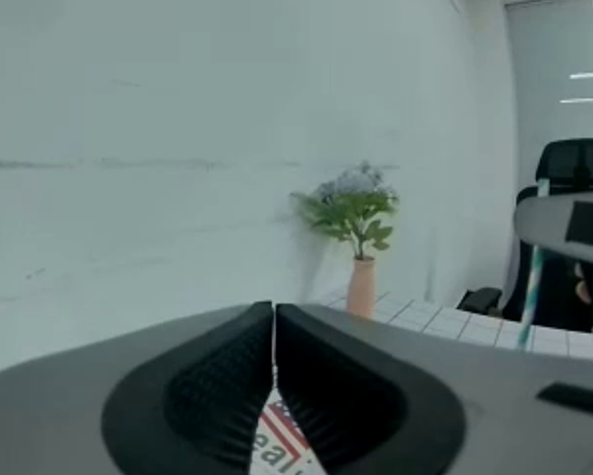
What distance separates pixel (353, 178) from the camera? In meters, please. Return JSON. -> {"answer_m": 0.601}
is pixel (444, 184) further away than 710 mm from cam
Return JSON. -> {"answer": true}
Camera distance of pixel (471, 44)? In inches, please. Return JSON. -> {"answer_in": 75.6}
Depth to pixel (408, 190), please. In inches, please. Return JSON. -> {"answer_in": 42.8}
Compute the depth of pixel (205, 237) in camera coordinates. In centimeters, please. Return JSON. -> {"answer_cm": 47.6}
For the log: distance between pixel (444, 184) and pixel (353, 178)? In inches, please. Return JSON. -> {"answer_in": 42.5}
